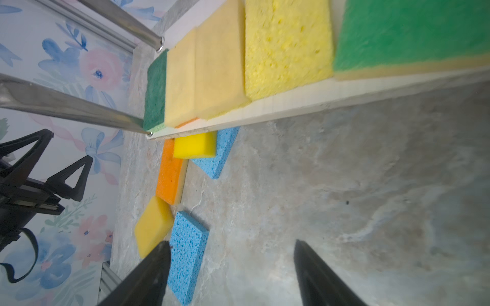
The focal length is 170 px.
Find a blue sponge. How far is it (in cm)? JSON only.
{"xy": [211, 165], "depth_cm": 28.1}
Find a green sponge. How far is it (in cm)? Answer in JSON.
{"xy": [400, 36], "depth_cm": 9.6}
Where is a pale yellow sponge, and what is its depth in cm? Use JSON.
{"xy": [288, 28], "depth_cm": 14.5}
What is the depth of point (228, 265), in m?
0.251
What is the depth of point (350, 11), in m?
0.114
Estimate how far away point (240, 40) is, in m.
0.174
